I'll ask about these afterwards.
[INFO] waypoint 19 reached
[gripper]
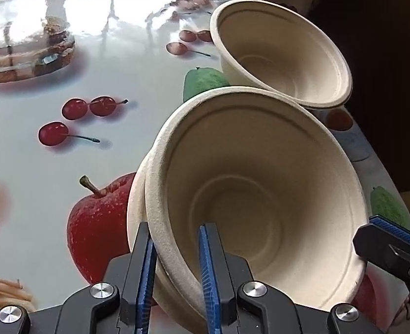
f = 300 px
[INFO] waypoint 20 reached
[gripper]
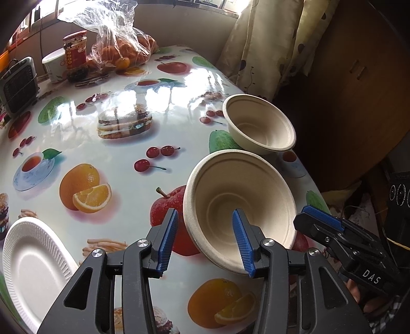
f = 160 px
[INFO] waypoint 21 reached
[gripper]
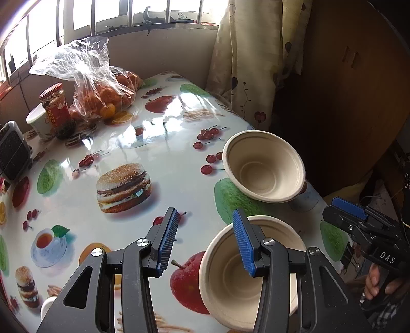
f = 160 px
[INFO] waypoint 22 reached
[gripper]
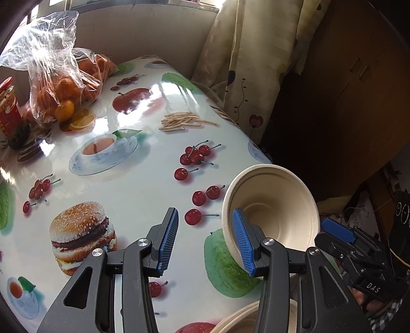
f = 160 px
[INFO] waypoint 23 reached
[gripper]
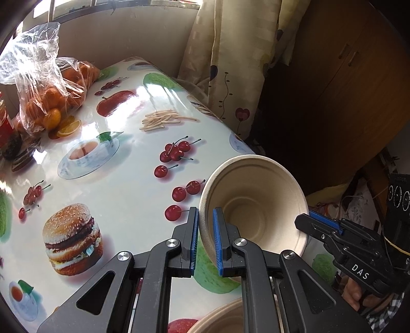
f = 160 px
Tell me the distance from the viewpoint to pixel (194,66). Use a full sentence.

The estimated depth of pixel (194,66) from the camera is 19.2 in.

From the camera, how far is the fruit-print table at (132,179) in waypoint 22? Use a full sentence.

From where the picture was taken, the fruit-print table at (132,179) in waypoint 22 is about 7.2 in away.

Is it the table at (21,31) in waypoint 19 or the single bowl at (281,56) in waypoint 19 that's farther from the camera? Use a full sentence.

From the camera's viewpoint, the farther of the table at (21,31) in waypoint 19 and the single bowl at (281,56) in waypoint 19 is the single bowl.

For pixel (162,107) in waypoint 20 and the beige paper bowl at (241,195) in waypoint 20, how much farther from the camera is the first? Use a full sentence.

Pixel (162,107) in waypoint 20 is farther from the camera than the beige paper bowl at (241,195) in waypoint 20 by 2.6 in.

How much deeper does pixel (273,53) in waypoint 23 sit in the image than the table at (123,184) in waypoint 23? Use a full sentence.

The range offset of pixel (273,53) in waypoint 23 beyond the table at (123,184) in waypoint 23 is 4.9 in.

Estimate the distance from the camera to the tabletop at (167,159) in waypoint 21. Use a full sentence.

Measured from the camera, the tabletop at (167,159) in waypoint 21 is 10.5 in away.

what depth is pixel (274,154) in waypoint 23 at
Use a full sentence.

Seen from the camera, pixel (274,154) in waypoint 23 lies at a depth of 32.6 in.

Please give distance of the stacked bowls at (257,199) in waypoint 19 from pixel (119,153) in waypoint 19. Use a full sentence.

The estimated distance from pixel (119,153) in waypoint 19 to the stacked bowls at (257,199) in waypoint 19 is 3.7 in.

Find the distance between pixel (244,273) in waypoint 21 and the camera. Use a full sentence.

Pixel (244,273) in waypoint 21 has a depth from the camera of 6.6 in.

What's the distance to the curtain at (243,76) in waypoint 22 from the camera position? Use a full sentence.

The curtain at (243,76) in waypoint 22 sits 13.6 in from the camera.

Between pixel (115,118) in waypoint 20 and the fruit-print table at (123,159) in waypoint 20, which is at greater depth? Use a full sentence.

Of pixel (115,118) in waypoint 20 and the fruit-print table at (123,159) in waypoint 20, the more distant from the viewpoint is pixel (115,118) in waypoint 20.

